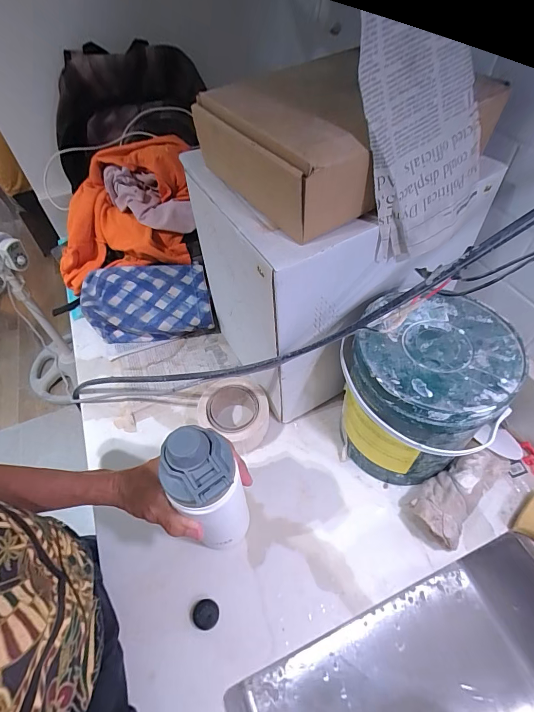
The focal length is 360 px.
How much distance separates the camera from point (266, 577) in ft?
1.457

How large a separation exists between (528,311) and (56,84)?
2.883 feet

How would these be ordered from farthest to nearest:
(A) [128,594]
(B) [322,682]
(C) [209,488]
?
1. (B) [322,682]
2. (A) [128,594]
3. (C) [209,488]

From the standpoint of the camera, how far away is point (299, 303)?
0.378 metres

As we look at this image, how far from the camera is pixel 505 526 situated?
47.5 centimetres

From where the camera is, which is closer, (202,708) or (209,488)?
(209,488)

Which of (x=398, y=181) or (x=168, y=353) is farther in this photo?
(x=168, y=353)

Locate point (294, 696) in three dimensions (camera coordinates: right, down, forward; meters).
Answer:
(0.041, 0.513, 0.543)

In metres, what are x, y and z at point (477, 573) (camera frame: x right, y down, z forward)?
(0.359, 0.371, 0.616)

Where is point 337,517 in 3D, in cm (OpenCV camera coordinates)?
(9.5, 21.6, 48.3)

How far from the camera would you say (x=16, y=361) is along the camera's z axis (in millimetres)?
1780

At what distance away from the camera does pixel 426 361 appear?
1.259 feet

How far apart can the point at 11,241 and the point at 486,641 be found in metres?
1.539

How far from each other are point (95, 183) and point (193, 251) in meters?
0.235

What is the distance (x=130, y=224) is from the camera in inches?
27.15

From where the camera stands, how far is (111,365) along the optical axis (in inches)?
25.96

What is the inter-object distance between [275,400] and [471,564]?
46.2 cm

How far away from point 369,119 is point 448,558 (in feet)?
1.623

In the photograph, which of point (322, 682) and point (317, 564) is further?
point (322, 682)

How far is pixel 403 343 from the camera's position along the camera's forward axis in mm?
400

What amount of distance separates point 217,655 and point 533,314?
57.2 cm

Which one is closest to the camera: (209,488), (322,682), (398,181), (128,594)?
(209,488)

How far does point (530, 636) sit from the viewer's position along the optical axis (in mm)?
546
